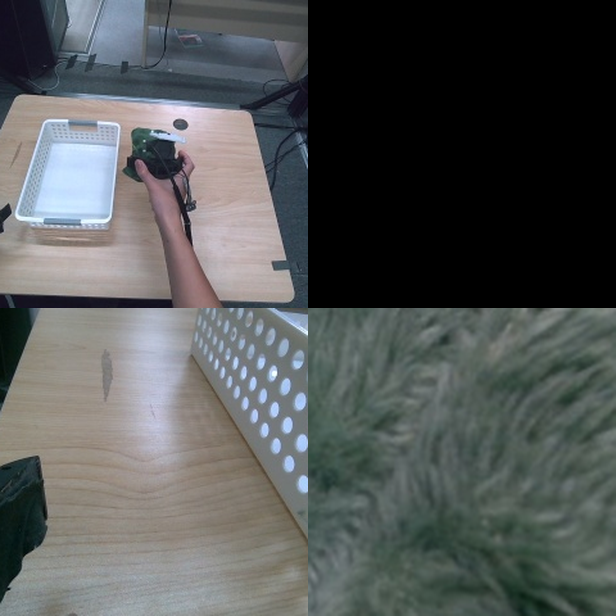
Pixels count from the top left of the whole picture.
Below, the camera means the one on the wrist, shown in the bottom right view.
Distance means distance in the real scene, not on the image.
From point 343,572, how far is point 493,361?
3.0 cm

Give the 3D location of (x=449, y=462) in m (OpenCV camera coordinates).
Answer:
(-0.001, 0.000, 0.061)

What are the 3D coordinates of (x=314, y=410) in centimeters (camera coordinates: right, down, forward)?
(-1.8, -0.6, 6.5)

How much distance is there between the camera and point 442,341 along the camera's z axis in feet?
0.204

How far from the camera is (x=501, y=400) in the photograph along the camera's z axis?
0.197ft

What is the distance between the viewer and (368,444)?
63mm

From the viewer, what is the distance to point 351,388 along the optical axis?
6.4 cm

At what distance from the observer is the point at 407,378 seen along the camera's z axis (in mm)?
63

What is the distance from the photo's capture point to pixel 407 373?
0.063 metres

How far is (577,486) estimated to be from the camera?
0.058 metres

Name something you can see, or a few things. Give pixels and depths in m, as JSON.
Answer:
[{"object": "green plush", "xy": [540, 432], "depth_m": 0.059}]

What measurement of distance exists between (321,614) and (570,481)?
1.24 inches

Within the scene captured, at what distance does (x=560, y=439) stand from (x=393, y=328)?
24mm

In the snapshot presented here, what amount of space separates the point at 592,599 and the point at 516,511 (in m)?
0.012

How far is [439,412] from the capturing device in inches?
2.42
